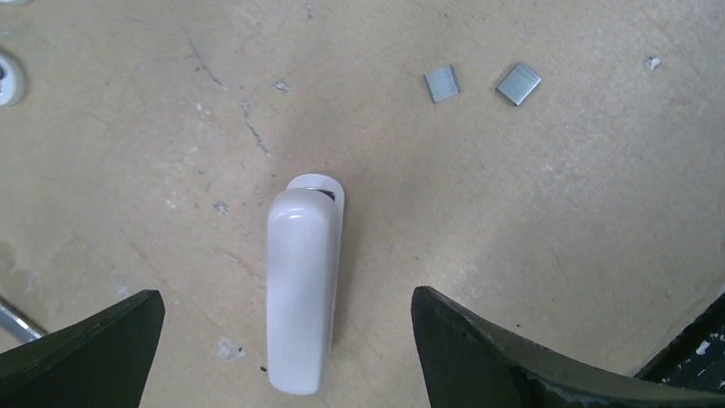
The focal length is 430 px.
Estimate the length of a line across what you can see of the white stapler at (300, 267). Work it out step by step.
Real span ≈ 10.9 cm
Edge pixels: (289, 393), (309, 174)
Apparent span = √((309 - 289)² + (393 - 174)²) = 220 px
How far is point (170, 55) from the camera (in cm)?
21.9
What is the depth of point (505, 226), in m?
0.212
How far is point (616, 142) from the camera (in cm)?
19.5
